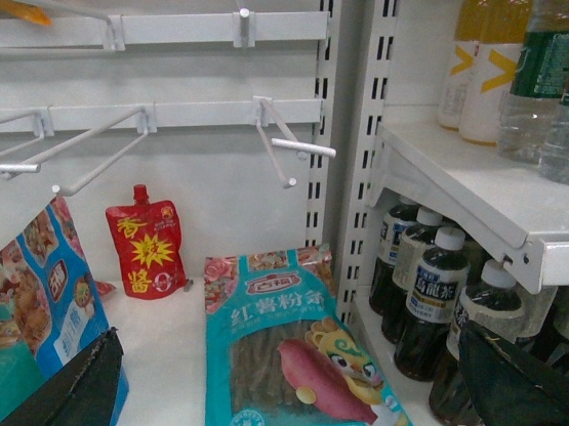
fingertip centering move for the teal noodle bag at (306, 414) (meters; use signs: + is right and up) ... +0.046, -0.260
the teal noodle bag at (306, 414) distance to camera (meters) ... 0.391
